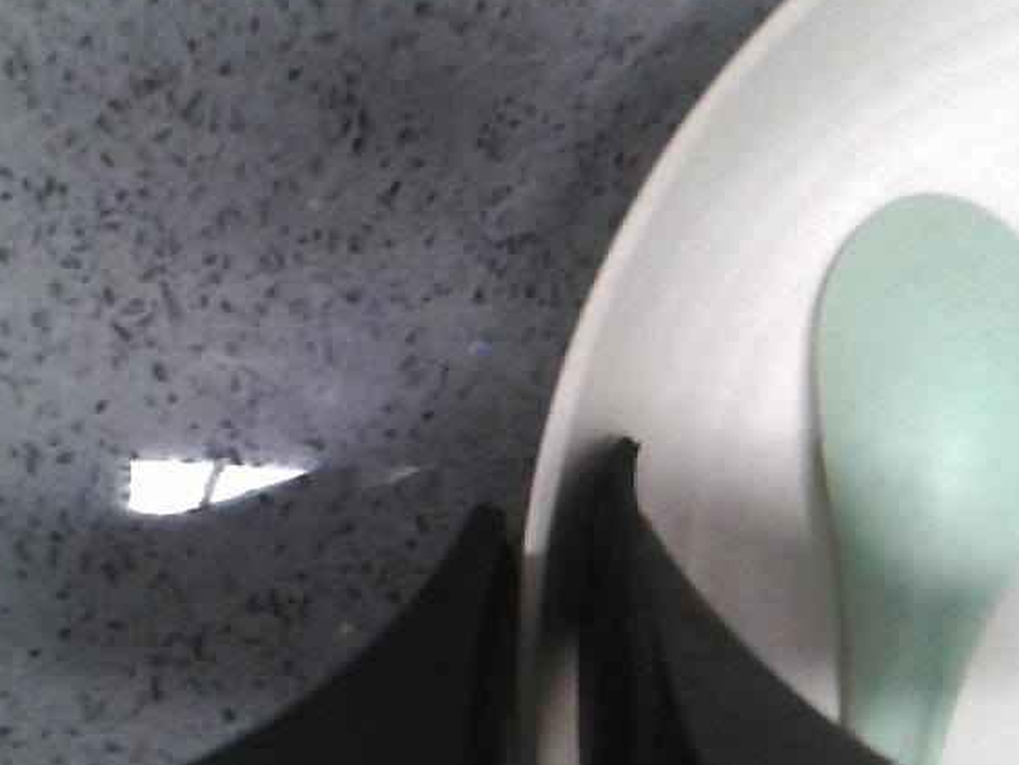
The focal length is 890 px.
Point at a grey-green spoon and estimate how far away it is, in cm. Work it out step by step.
Position in the image: (938, 355)
Edge pixels: (939, 197), (939, 755)
Apparent size = 755 - 197 = 558 px
Physical size ≈ 9.2 cm
Distance from the camera = focal length * physical size / apparent size = 890 * 9.2 / 558 = 14.7 cm
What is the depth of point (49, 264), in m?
0.126
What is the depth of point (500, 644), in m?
0.101
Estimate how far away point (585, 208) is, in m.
0.135
